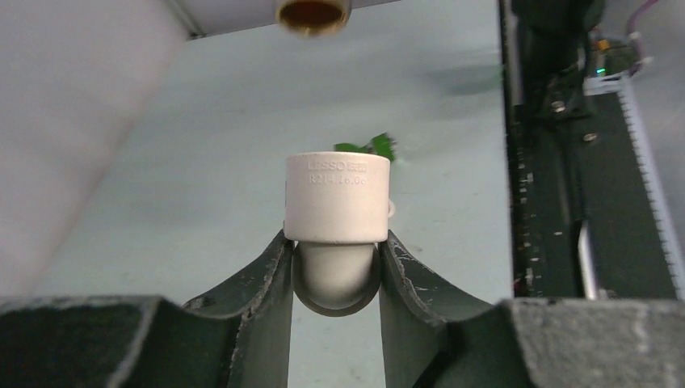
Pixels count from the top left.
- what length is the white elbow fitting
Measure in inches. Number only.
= 2.2
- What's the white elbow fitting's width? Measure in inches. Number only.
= 1.4
